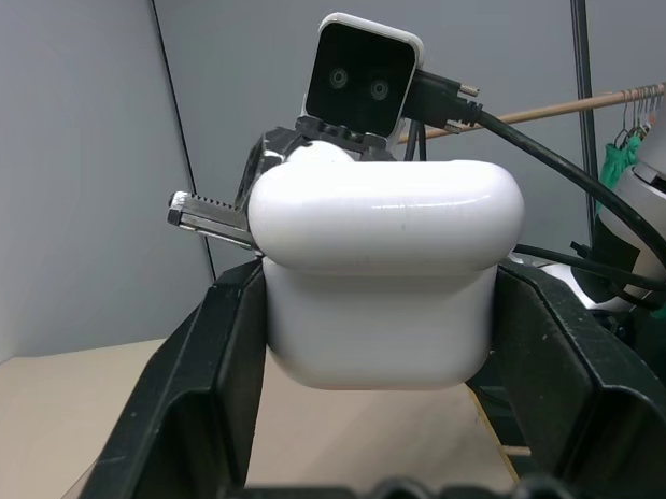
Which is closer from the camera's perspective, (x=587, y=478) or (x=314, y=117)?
(x=587, y=478)

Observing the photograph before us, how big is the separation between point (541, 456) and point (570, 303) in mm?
26

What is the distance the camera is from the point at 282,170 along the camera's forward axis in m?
0.078

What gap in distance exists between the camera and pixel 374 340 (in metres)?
0.088

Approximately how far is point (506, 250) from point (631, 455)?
0.035 metres

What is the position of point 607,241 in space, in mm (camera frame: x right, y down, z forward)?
(173, -5, 263)

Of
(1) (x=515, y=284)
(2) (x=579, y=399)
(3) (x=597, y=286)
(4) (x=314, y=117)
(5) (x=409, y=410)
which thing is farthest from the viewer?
(5) (x=409, y=410)

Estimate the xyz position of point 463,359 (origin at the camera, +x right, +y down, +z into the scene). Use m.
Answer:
(0.027, 0.023, 0.087)

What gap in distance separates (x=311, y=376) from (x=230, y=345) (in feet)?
0.094

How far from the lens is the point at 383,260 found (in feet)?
0.243

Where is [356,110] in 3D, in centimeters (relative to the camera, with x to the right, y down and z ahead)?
(1.0, -5.9, 17.9)

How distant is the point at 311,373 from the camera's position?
0.090 meters

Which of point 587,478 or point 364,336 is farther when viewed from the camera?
point 364,336

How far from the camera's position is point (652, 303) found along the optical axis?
0.840 feet

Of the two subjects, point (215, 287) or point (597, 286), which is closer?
point (215, 287)

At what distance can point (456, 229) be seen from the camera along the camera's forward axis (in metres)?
0.071

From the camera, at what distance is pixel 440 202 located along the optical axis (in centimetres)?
7.1

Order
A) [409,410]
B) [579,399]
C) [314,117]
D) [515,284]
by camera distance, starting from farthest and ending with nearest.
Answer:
1. [409,410]
2. [314,117]
3. [515,284]
4. [579,399]

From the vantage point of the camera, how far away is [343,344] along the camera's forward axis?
0.289ft

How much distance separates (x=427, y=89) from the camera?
0.577 ft

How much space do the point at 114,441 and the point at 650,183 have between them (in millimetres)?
281

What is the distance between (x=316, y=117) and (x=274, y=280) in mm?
111

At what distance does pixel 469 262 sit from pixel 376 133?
11.8 centimetres
